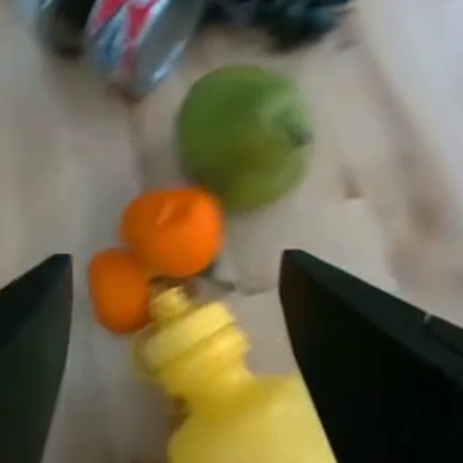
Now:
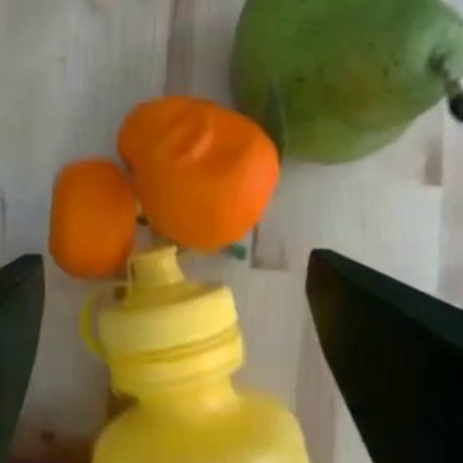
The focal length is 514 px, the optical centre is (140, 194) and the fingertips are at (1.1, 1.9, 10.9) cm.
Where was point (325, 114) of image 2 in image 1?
[245, 170]
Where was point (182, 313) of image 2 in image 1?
[193, 321]
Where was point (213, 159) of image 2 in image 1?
[176, 216]
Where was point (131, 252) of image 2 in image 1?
[150, 300]
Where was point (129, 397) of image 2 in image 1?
[178, 400]
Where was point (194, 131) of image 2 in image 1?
[161, 204]
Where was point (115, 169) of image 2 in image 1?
[125, 251]
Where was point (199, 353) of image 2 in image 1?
[213, 343]
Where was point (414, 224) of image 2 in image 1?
[353, 229]
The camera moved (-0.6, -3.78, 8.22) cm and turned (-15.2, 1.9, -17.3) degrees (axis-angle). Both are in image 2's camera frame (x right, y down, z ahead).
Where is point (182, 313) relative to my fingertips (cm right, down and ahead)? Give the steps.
In image 1: (193, 321)
Lens distortion: small
Corrected for the turn = (193, 321) rotated by (15.2, -1.9, 17.3) degrees = (156, 191)
Disparity in y = 191 - 313 = -122 px
Pixels from centre = 191 - 194 = -3 px
Depth = (focal length × move down - pixels from centre × move ahead) / disparity = (514 × (-3.78) - (-3) × 8.22) / (-122) = (-1942.92 - (-24.66)) / (-122) = -1918.26 / (-122) = 15.7 cm
Right of the camera = (x - centre x) × depth / focal length = (182 - 140) × 15.7 / 514 = 1.3 cm
Down from the camera = (y - centre y) × depth / focal length = (313 - 194) × 15.7 / 514 = 3.6 cm
From the fingertips = (right, down, depth) - fingertips = (1.3, 3.6, 15.7) - (1.1, 1.9, 10.9) = (0.2, 1.7, 4.8) cm
Is that point where the fingertips would close? no
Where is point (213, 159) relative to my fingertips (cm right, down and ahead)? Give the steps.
In image 1: (176, 216)
Lens distortion: small
Corrected for the turn = (176, 216) rotated by (15.2, -1.9, 17.3) degrees = (172, 87)
Disparity in y = 87 - 159 = -72 px
Pixels from centre = 87 - 194 = -107 px
Depth = (focal length × move down - pixels from centre × move ahead) / disparity = (514 × (-3.78) - (-107) × 8.22) / (-72) = (-1942.92 - (-879.54)) / (-72) = -1063.38 / (-72) = 14.8 cm
Right of the camera = (x - centre x) × depth / focal length = (213 - 140) × 14.8 / 514 = 2.1 cm
Down from the camera = (y - centre y) × depth / focal length = (159 - 194) × 14.8 / 514 = -1.0 cm
From the fingertips = (right, down, depth) - fingertips = (2.1, -1.0, 14.8) - (1.1, 1.9, 10.9) = (1.0, -2.9, 3.9) cm
Is that point where the fingertips would close? no
